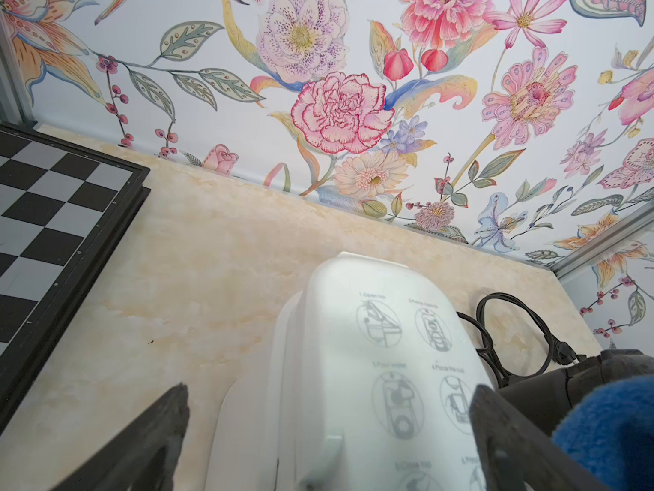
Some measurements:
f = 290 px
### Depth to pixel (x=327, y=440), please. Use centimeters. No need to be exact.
It's 10 centimeters away.

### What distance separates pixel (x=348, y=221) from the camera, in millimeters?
It's roughly 547 millimeters from the lens.

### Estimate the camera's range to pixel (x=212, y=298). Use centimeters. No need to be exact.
I'd say 36 centimeters.

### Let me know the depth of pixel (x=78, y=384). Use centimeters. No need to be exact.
26 centimeters or so.

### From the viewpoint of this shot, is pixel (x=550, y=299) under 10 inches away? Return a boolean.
False

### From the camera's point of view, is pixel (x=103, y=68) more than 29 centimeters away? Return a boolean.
True

